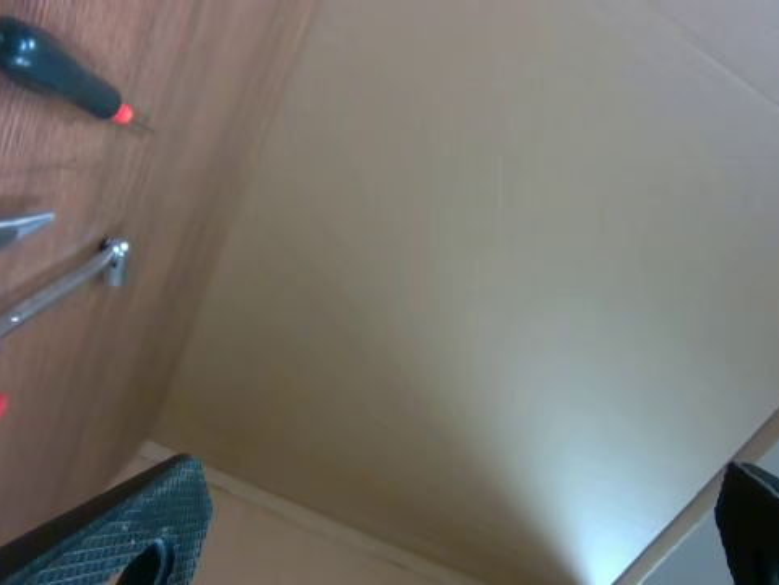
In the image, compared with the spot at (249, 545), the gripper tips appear higher.
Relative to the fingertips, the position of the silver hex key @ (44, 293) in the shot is higher.
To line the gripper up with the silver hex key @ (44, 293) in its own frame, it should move 0.234 metres left and 0.051 metres down.
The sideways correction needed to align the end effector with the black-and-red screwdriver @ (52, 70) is 0.161 metres left.
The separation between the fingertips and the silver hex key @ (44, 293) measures 0.307 metres.
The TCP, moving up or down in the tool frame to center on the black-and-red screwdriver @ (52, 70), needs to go 0.065 metres up.
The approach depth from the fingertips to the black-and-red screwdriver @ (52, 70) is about 0.148 metres.
